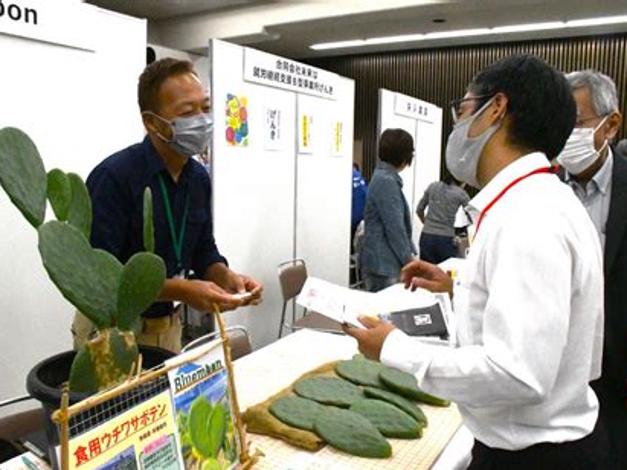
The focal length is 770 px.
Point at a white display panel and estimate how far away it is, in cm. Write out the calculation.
Position in the image: (254, 191)
Edge pixels: (241, 48), (263, 344)
Size in the image = √((263 - 241)² + (344 - 48)²) = 297 px
Physical size ≈ 134.3 cm
Distance = focal length × physical size / size in the image = 770 × 134.3 / 297 = 348.2 cm
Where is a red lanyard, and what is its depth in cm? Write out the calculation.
Position in the image: (507, 188)
Edge pixels: (473, 234), (551, 167)
Size in the image = √((551 - 473)² + (234 - 167)²) = 103 px
Physical size ≈ 18.6 cm
Distance = focal length × physical size / size in the image = 770 × 18.6 / 103 = 139.0 cm
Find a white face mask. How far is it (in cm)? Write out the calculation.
Position in the image: (467, 148)
Edge pixels: (458, 180), (490, 99)
Size in the image = √((490 - 458)² + (180 - 99)²) = 87 px
Physical size ≈ 17.3 cm
Distance = focal length × physical size / size in the image = 770 × 17.3 / 87 = 153.1 cm
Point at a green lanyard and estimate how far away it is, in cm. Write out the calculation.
Position in the image: (171, 223)
Edge pixels: (160, 176), (180, 269)
Size in the image = √((180 - 160)² + (269 - 176)²) = 95 px
Physical size ≈ 24.3 cm
Distance = focal length × physical size / size in the image = 770 × 24.3 / 95 = 197.0 cm
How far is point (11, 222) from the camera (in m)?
2.514
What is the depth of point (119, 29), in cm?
281.3
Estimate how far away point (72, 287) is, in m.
1.253
